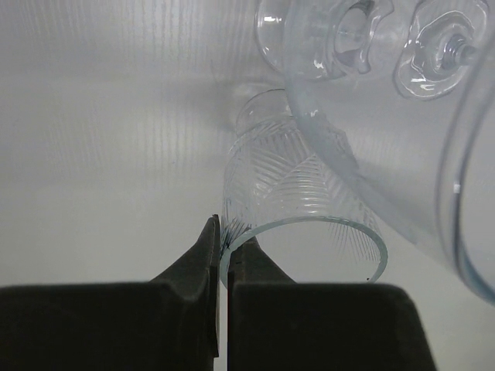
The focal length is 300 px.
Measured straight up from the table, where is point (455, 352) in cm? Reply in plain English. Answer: It's 0.0cm up.
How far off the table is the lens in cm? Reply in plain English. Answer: The camera is at 22.4cm.
